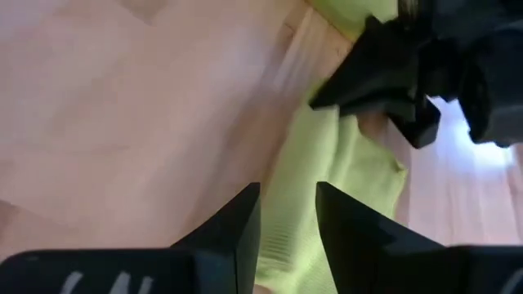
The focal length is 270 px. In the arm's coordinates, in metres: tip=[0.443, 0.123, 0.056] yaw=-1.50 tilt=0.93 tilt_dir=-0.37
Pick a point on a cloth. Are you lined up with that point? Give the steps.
Cloth: pixel (328, 153)
Spot straight below the gripper: (228, 218)
Gap right in the picture ≈ 0.072 m
Gap up in the picture ≈ 0.053 m
Picture right, in the arm's axes = (cos(yaw), sin(yaw)) = (cos(-1.50), sin(-1.50)) = (0.071, -0.997)
Picture up, in the arm's axes = (-sin(yaw), cos(yaw)) = (0.997, 0.071)
Move = gap right * picture right + gap up * picture up = 0.072 * (0.071, -0.997) + 0.053 * (0.997, 0.071) = (0.058, -0.068) m
Target = tip + move = (0.443, 0.123) + (0.058, -0.068) = (0.501, 0.055) m
Length of the move = sqrt(0.058^2 + (-0.068)^2) = 0.089 m
Lined up (within 0.02 m)? 0.089 >= 0.02, so no
